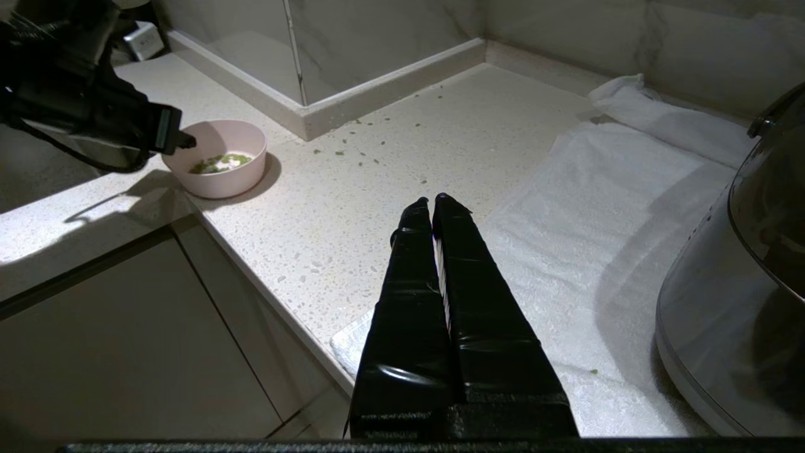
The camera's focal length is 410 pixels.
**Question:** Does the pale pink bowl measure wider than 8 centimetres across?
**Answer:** yes

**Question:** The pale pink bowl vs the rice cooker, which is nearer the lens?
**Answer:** rice cooker

